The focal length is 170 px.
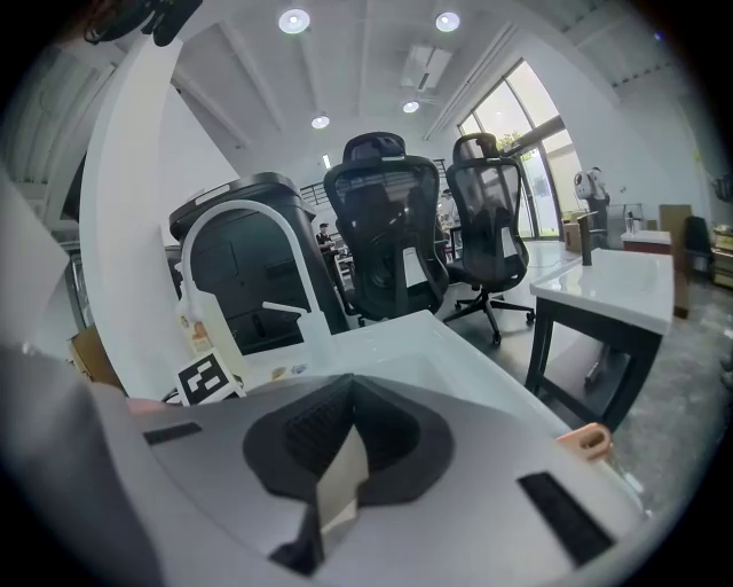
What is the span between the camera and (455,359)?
24.2cm

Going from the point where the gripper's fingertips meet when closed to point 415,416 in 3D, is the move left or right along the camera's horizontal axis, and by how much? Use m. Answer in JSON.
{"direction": "right", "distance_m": 0.029}

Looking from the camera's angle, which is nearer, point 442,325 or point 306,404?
point 306,404

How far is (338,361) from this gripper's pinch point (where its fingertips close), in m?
0.253

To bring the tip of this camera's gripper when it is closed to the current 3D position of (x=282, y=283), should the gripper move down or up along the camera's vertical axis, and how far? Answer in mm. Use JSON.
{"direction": "up", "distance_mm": 79}

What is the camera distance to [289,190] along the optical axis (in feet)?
1.724

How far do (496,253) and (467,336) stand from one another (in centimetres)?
54.3

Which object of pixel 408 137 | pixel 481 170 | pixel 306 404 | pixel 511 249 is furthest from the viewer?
pixel 408 137

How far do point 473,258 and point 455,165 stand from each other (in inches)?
19.09

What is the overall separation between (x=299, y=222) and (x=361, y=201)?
243mm

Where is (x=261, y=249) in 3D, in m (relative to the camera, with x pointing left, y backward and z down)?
(0.320, -0.506, -0.137)

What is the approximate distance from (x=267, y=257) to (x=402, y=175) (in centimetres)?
58.7

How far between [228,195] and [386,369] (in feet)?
2.094

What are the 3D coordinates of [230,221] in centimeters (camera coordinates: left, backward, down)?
(42.7, -46.7, -22.9)

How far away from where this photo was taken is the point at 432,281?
70.8cm

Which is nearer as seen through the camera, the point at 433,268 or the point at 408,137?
the point at 433,268

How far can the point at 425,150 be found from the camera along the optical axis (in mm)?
4348

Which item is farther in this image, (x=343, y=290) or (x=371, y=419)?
(x=343, y=290)

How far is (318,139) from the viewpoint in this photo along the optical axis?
148.28 inches

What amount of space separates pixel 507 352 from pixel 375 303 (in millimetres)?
811

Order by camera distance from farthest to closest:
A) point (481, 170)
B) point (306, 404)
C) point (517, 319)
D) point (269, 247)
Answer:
point (517, 319), point (481, 170), point (269, 247), point (306, 404)

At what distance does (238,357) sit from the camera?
362mm

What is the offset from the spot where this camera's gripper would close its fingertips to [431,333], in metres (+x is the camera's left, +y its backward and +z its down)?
(-0.150, -0.228, 0.031)

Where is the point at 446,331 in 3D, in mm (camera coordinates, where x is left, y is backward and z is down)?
(-164, -310, 77)

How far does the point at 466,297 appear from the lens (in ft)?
4.996

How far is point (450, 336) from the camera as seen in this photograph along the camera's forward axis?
292 mm

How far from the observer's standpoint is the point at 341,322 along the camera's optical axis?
0.667 m
